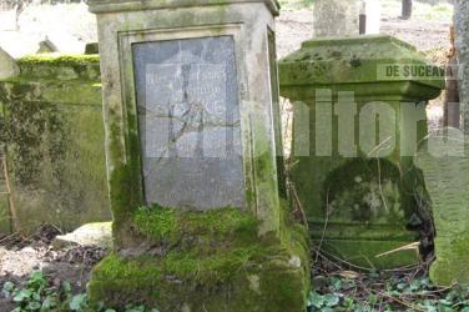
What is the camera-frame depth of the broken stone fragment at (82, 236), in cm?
351.2
